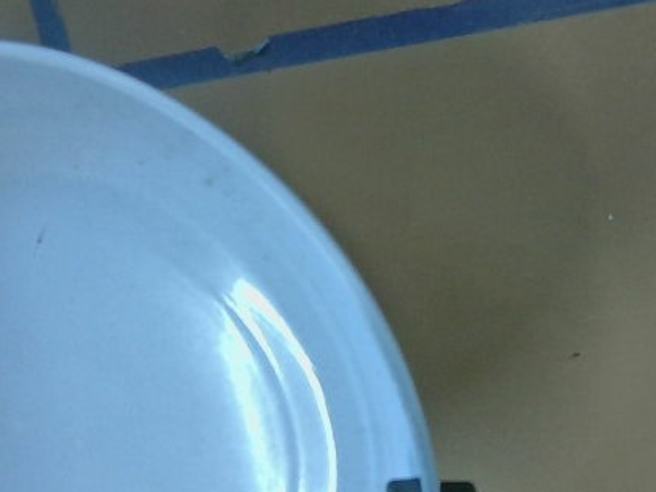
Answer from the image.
the point at <10, 297> depth (meters) = 0.211
the point at <35, 289> depth (meters) = 0.210
the point at <562, 436> depth (meters) = 0.237
